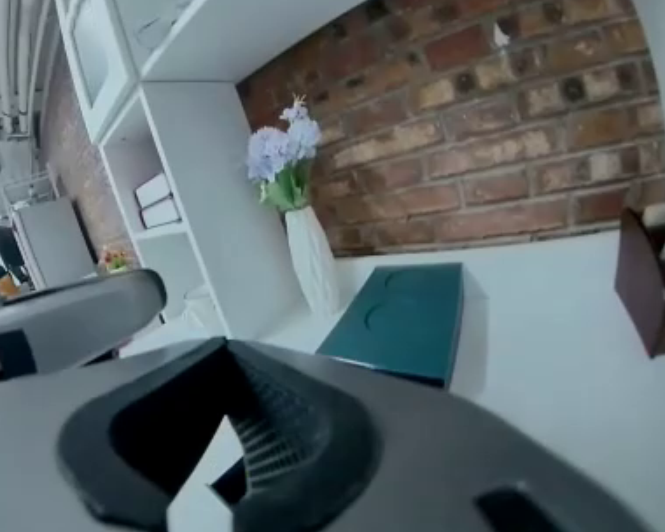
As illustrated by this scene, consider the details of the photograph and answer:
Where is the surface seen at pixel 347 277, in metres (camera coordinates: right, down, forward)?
(0.030, 0.023, 0.565)

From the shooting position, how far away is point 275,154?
0.321 metres

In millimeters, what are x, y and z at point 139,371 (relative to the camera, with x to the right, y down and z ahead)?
(-56, 37, 67)

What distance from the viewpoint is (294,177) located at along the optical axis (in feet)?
1.332

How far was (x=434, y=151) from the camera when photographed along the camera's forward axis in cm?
46.5

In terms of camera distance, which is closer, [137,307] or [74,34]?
[137,307]

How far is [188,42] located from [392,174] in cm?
42.4

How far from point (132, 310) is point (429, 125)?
512 millimetres

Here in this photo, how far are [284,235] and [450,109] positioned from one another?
401 mm

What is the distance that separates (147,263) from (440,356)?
1.981 ft

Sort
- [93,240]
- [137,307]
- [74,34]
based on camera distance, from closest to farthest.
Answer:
[137,307], [74,34], [93,240]

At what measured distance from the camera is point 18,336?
1.97 inches

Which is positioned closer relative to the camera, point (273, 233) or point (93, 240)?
point (273, 233)

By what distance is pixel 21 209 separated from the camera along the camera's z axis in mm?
1125

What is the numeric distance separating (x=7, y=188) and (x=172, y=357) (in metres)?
3.411

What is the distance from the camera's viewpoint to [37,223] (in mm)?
1260

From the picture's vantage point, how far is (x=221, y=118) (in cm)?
41.5

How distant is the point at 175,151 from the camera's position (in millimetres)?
335

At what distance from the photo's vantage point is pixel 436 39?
363mm

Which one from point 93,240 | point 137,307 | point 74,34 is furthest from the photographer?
point 93,240

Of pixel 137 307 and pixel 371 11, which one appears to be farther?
pixel 371 11

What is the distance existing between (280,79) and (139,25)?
1.044 feet

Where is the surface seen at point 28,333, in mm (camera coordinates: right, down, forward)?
(-101, 32, 54)
